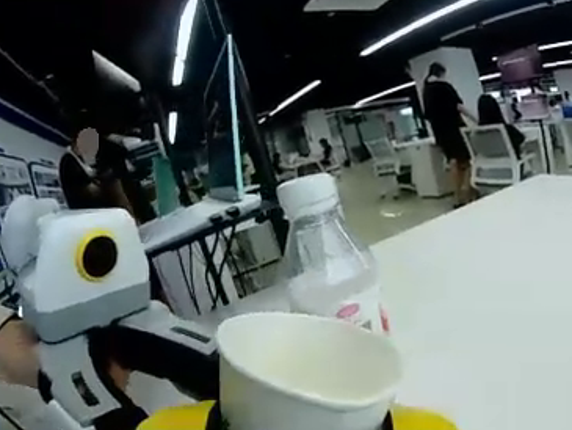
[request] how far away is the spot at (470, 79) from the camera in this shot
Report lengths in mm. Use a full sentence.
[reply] Along the camera's viewing axis, the spot at (470, 79) is 4638 millimeters out.
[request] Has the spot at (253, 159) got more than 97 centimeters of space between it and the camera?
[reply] no
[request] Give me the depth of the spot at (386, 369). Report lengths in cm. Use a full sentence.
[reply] The spot at (386, 369) has a depth from the camera of 9.0 centimeters.
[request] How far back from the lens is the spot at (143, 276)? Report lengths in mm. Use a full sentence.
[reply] From where the picture was taken, the spot at (143, 276) is about 178 millimeters away.
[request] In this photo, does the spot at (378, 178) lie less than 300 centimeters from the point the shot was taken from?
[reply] no
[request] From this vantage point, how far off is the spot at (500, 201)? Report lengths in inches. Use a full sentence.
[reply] Looking through the camera, the spot at (500, 201) is about 25.0 inches away.
